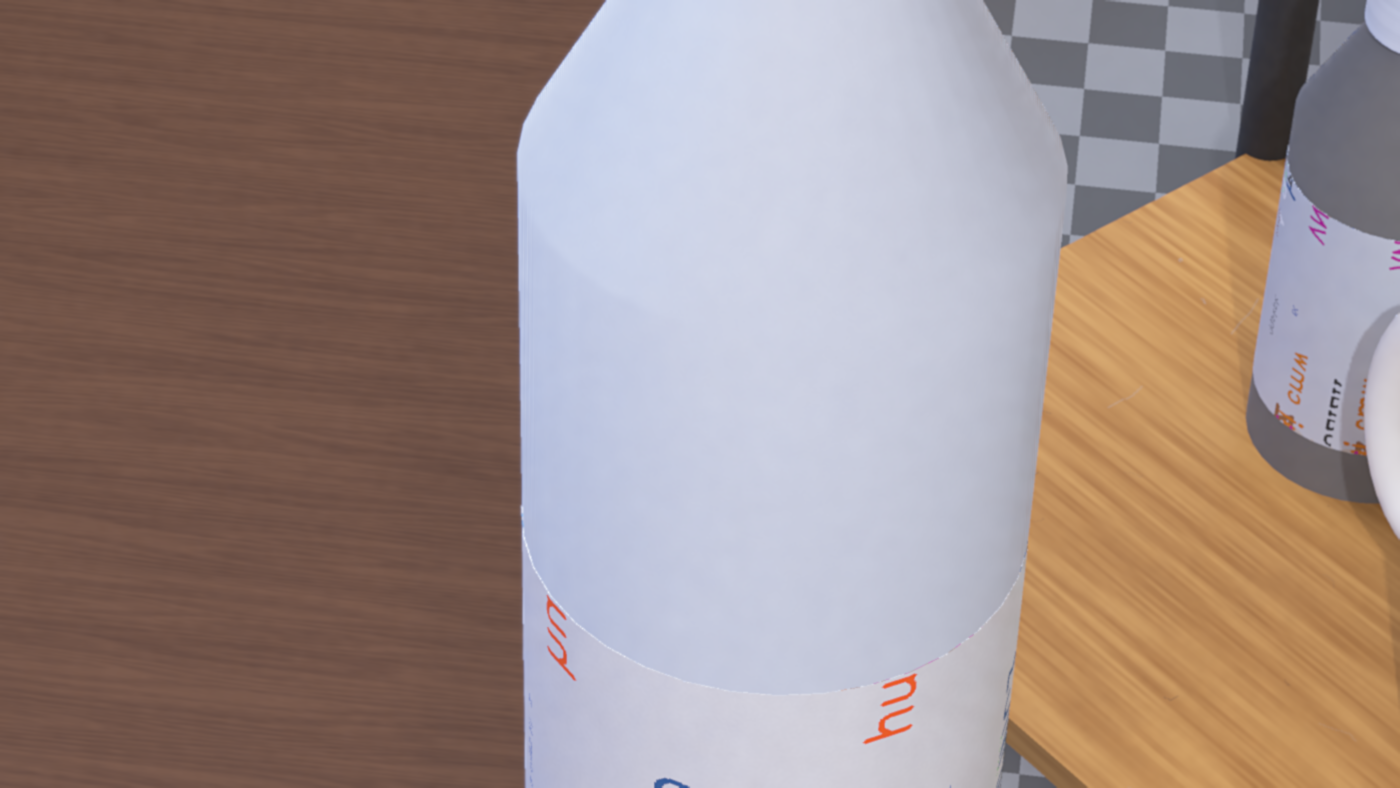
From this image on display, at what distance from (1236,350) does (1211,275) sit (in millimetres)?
29

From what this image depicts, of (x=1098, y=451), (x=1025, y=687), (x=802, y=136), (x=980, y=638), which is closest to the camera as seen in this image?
(x=802, y=136)

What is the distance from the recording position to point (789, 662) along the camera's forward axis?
0.605m

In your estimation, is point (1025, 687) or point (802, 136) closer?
point (802, 136)

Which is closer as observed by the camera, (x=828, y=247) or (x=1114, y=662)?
(x=828, y=247)

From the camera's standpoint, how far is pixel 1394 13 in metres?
0.791

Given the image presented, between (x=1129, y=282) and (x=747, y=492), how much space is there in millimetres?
358

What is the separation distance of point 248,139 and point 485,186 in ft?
0.525

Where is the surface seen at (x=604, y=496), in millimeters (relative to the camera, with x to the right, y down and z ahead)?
(-15, 16, 596)

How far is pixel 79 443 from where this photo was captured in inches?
84.78

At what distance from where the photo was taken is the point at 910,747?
0.628 meters

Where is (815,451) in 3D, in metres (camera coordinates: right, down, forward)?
(0.018, 0.009, 0.574)

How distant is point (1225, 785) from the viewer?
0.796 metres

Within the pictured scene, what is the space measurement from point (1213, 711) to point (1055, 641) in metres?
0.039

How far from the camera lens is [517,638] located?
6.701 feet

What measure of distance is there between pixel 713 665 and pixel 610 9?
111mm

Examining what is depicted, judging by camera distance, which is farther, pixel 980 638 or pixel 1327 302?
pixel 1327 302

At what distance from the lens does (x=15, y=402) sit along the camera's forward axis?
217.9 centimetres

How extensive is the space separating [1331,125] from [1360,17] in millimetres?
221

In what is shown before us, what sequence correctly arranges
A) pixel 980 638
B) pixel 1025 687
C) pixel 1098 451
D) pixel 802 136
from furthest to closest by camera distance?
pixel 1098 451
pixel 1025 687
pixel 980 638
pixel 802 136

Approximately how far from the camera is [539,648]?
0.641 m

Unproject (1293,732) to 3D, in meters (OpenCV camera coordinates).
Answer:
(0.130, 0.074, 0.808)

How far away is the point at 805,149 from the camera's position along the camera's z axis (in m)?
0.552
